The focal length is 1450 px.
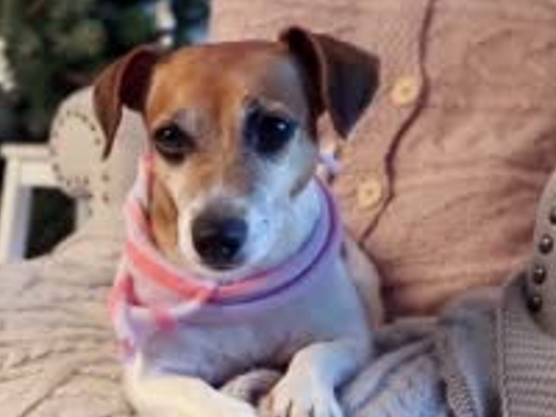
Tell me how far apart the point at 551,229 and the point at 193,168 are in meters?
0.27

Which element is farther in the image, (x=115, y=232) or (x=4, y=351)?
(x=115, y=232)

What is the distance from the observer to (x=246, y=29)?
5.11 feet

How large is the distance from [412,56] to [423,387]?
502 millimetres

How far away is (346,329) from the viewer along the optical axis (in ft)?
3.77

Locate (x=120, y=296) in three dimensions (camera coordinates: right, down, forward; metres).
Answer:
(-0.12, 0.07, 1.13)

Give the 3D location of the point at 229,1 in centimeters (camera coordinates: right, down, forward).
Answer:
(-5, -23, 159)

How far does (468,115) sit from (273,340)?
0.44 metres

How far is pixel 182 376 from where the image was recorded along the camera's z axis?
1.06m

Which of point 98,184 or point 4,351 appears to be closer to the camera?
point 4,351

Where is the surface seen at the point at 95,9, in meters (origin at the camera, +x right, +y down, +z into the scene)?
(-0.28, -0.31, 2.26)

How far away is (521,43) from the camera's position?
1.51 metres

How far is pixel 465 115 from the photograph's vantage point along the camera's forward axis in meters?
1.48

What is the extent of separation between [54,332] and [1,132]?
128 centimetres

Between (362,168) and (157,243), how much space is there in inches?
14.6

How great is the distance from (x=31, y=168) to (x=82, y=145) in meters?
0.62

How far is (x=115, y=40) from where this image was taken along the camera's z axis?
229 cm

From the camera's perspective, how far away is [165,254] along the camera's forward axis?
114cm

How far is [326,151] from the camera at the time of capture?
1383 mm

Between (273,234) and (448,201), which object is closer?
(273,234)

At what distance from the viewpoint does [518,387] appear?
106 centimetres
